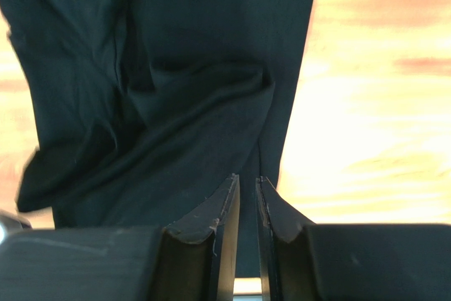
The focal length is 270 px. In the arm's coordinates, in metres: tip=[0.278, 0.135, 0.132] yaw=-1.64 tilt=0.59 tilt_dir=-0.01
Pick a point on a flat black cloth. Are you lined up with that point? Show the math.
Flat black cloth: at (171, 126)
Where the gripper would land: (252, 131)
Offset right in the image ≈ -0.080 m
Offset up in the image ≈ 0.006 m
Image right, in the arm's axes = (cos(yaw), sin(yaw)) = (cos(-1.64), sin(-1.64)) = (-0.069, -0.998)
Image up, in the arm's axes = (-sin(yaw), cos(yaw)) = (0.998, -0.069)
Move = offset right × image right + offset up × image up = -0.080 × (-0.069, -0.998) + 0.006 × (0.998, -0.069) = (0.012, 0.079) m
New position = tip + move = (0.278, 0.135) + (0.012, 0.079) = (0.290, 0.214) m
Distance to move = √(0.012² + 0.079²) = 0.080 m
Lined up (within 0.02 m)? 0.080 ≥ 0.02, so no
